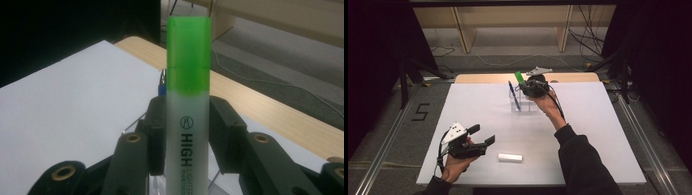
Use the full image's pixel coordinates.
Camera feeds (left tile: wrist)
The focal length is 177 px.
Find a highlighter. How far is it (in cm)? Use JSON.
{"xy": [188, 105], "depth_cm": 7.7}
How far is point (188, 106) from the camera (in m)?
0.077
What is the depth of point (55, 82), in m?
0.356
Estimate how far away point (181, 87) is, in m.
0.077
